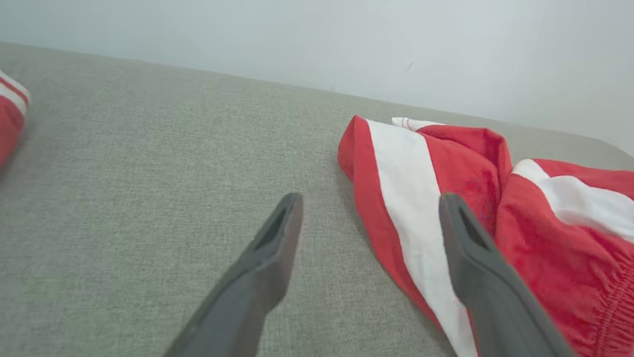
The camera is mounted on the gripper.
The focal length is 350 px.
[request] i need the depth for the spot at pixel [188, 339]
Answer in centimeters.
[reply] 6.5
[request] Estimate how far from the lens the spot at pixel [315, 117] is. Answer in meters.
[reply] 0.322
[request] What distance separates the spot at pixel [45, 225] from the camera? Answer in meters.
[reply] 0.184
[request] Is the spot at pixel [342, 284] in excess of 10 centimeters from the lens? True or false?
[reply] true
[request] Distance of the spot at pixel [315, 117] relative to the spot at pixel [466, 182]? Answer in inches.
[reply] 6.2
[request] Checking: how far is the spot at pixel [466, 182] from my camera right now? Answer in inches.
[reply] 8.2
